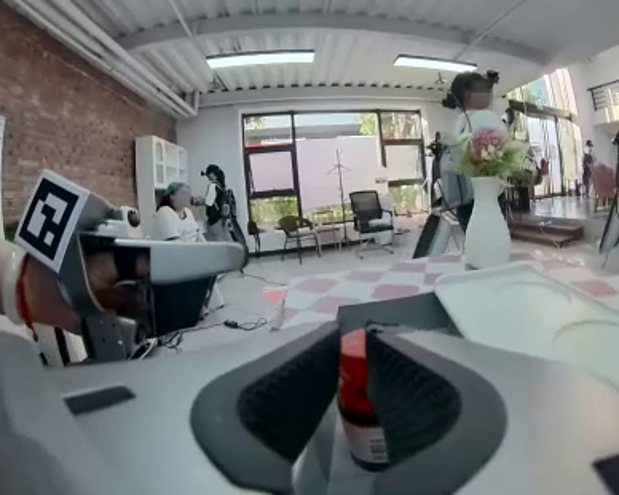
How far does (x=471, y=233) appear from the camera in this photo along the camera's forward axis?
45.3cm

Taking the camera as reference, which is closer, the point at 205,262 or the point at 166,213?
the point at 205,262

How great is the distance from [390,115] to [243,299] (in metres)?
3.92

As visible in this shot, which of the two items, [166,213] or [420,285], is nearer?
[420,285]

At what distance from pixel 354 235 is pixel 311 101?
2.55 m

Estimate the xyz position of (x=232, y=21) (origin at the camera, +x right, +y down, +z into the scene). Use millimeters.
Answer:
(-912, -2240, 1805)

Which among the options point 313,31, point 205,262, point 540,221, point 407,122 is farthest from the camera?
point 407,122

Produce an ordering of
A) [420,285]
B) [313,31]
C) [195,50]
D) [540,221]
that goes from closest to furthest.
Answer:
[420,285] → [313,31] → [195,50] → [540,221]

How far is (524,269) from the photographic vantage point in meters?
0.25

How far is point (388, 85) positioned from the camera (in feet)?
11.85

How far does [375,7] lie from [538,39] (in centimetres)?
244.0

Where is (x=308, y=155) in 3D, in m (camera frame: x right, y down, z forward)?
(-0.045, -1.641, 4.132)

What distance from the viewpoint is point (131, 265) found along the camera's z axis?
16.5 centimetres

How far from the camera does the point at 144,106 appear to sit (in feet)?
9.22

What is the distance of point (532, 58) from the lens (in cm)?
186.1

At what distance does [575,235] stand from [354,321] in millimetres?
4119

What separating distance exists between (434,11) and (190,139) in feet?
13.83

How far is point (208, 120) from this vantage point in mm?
3845

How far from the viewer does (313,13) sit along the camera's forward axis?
1802 millimetres

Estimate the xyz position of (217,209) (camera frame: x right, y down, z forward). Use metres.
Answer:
(-1.228, -0.469, 3.151)

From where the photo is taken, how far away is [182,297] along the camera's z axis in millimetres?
207

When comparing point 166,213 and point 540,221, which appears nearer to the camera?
point 166,213

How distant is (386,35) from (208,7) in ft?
6.37
